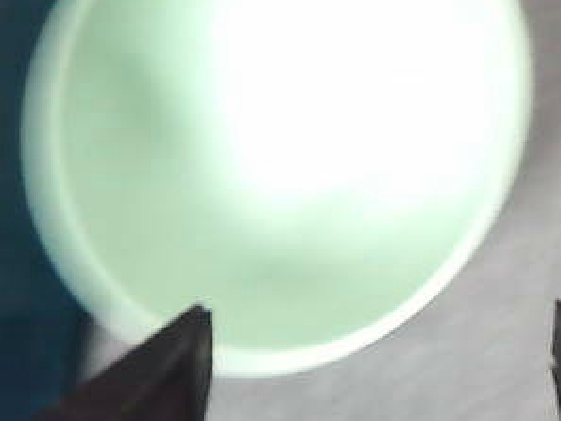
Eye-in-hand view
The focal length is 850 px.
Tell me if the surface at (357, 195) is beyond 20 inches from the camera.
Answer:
no
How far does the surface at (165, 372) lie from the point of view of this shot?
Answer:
It's 4.2 inches away.
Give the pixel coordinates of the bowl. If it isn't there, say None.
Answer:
(278, 106)
